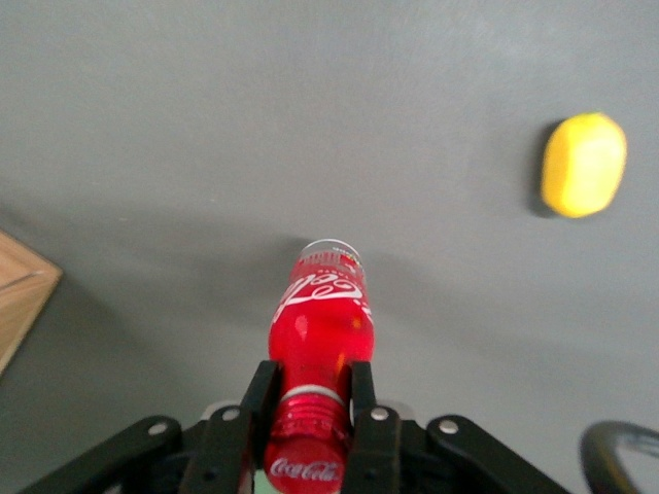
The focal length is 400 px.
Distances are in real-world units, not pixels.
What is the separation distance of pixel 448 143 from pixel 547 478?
29.3 cm

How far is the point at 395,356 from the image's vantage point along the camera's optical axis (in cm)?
39.7

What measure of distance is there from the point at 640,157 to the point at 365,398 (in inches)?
14.03

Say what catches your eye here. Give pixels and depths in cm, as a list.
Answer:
- red cap (306, 463): 11.3 cm
- coke bottle (318, 314): 17.0 cm

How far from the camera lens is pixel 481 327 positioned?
387mm

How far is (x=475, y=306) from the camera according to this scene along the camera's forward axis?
38.0cm

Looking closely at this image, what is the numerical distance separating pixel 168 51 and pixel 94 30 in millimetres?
60

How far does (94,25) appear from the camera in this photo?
31.4 cm

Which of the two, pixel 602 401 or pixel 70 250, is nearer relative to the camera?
pixel 70 250

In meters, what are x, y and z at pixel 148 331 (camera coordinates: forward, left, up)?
(0.394, 0.185, -0.084)

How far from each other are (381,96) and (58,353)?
0.406m

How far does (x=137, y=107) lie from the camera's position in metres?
0.332

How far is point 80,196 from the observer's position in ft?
1.165

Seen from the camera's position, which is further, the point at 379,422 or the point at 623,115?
the point at 623,115

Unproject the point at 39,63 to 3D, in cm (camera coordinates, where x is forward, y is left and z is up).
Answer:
(32.4, 24.3, 15.2)

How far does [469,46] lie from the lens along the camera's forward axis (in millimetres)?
314

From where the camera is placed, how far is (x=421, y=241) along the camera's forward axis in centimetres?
36.2

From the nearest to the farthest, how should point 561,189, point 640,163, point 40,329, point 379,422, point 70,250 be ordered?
point 379,422 < point 561,189 < point 640,163 < point 70,250 < point 40,329
